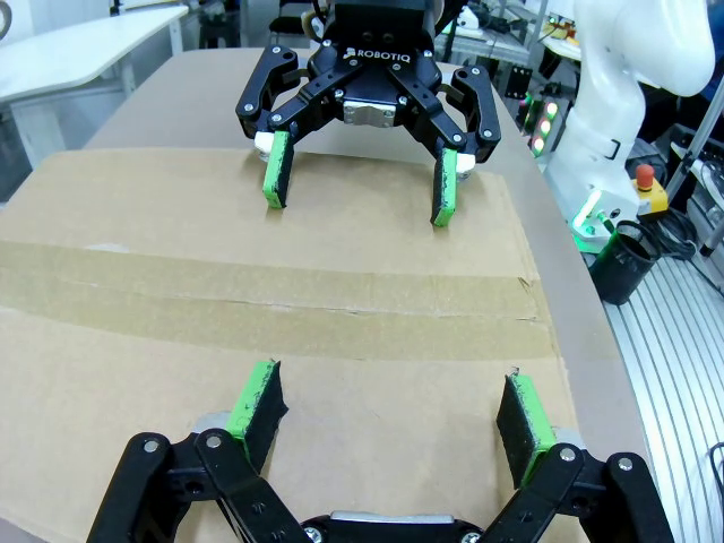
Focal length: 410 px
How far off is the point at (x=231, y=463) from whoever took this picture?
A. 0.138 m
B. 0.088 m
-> B. 0.088 m
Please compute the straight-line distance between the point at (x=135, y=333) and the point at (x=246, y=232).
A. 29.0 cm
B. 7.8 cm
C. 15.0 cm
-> B. 7.8 cm
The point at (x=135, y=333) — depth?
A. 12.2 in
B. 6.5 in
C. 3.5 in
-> B. 6.5 in
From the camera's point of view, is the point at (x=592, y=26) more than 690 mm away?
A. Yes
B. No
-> B. No
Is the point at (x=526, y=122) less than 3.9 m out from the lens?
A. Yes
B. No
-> A. Yes
